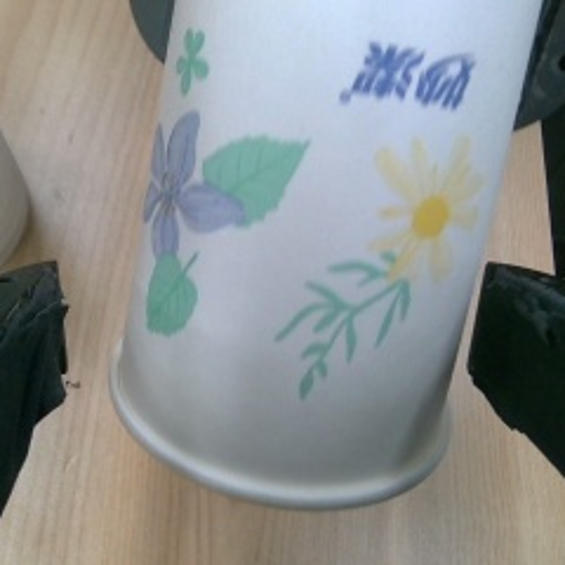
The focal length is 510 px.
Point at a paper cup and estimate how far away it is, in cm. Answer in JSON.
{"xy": [340, 104], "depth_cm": 5.6}
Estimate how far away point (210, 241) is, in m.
0.06
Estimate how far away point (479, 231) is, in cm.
6.8
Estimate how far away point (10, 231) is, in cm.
18.2
